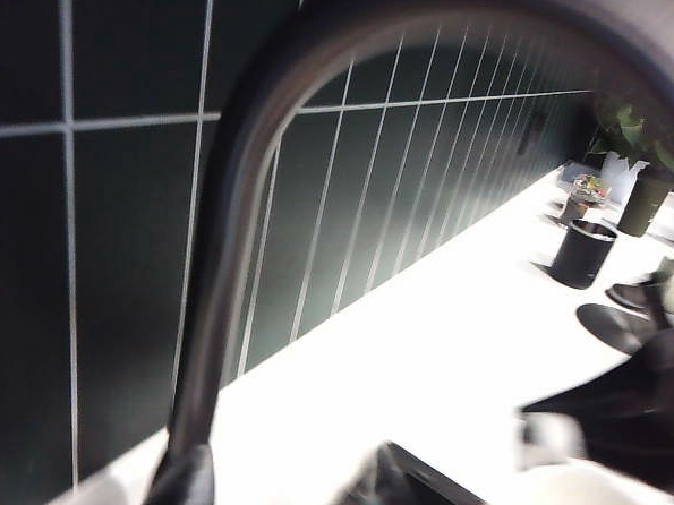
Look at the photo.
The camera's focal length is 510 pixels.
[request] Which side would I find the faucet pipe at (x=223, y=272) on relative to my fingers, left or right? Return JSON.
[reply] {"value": "left"}
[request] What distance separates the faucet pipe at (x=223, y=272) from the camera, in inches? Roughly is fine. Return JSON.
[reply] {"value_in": 9}
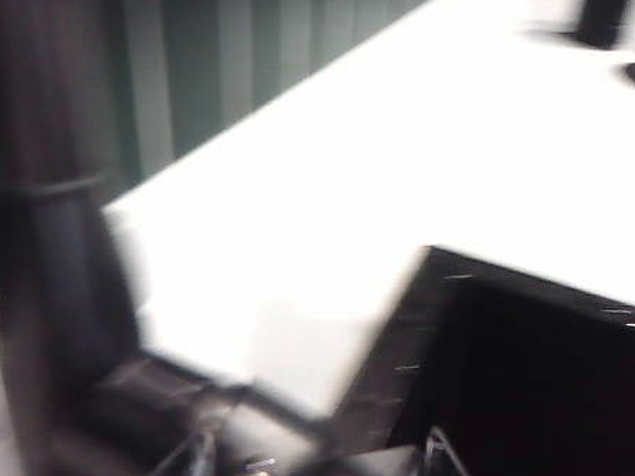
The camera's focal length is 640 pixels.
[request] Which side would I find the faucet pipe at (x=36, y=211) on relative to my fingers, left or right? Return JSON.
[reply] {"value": "left"}
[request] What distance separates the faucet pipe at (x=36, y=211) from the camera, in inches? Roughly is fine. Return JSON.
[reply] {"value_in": 6}
